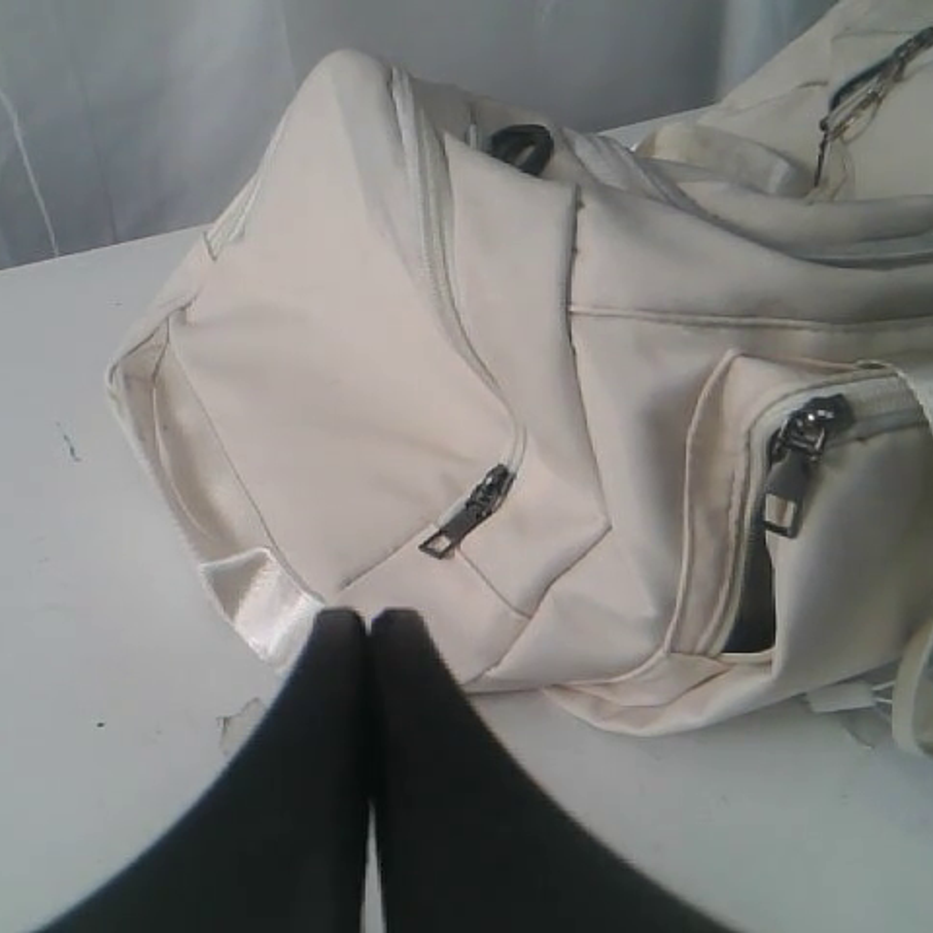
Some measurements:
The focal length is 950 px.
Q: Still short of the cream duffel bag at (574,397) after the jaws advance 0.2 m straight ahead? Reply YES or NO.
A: NO
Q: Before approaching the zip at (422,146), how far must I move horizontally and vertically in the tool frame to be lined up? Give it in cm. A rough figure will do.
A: 2 cm right / 5 cm up
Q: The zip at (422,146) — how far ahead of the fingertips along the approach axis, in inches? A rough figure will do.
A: ~7 in
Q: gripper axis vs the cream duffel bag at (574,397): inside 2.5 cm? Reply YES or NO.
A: NO
